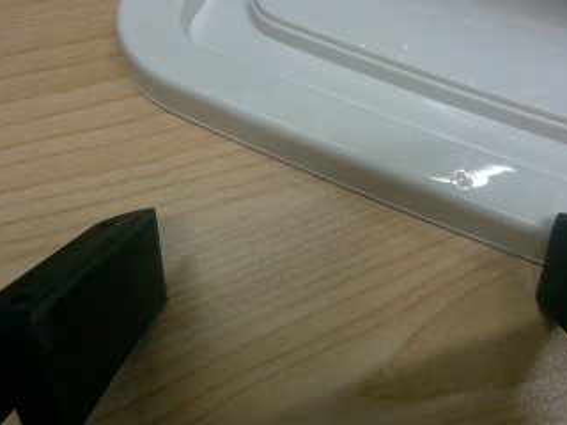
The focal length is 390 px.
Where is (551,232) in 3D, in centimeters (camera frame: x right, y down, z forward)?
(6.0, 0.5, 8.0)

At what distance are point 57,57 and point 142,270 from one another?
10.3cm

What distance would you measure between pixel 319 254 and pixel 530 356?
0.059 metres

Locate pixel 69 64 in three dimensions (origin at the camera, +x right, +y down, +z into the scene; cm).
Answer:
(-7.4, -5.1, 13.9)

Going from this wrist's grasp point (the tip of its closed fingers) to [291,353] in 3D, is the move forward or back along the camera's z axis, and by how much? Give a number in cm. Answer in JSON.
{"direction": "back", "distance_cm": 1.8}

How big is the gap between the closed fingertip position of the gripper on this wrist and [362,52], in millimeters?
60

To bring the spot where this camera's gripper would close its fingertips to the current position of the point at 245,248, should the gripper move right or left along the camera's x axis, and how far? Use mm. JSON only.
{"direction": "left", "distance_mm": 29}

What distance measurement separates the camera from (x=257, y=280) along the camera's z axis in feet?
0.336

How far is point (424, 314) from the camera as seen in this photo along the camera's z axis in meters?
0.096

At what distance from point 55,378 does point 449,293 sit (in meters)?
0.086

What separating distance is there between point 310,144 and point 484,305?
63mm

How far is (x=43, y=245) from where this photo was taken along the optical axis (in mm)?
111

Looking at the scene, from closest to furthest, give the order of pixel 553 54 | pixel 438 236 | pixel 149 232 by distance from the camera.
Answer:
pixel 149 232 → pixel 438 236 → pixel 553 54

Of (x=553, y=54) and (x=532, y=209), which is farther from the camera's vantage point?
(x=553, y=54)

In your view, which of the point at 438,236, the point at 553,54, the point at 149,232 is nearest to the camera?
the point at 149,232

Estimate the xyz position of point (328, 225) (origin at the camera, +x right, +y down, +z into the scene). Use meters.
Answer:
(0.013, 0.004, 0.108)

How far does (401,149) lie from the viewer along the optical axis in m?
0.095

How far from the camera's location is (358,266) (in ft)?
0.335

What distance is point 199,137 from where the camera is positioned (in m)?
0.121

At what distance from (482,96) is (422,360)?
0.255 feet

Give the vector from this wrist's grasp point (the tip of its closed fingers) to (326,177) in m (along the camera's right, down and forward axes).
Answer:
(-0.006, -0.018, 0.002)

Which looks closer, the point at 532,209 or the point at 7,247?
the point at 532,209

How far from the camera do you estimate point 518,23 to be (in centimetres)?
13.2

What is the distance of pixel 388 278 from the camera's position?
10.0 centimetres

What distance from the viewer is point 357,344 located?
9.4 centimetres

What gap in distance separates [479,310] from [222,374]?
0.218 ft
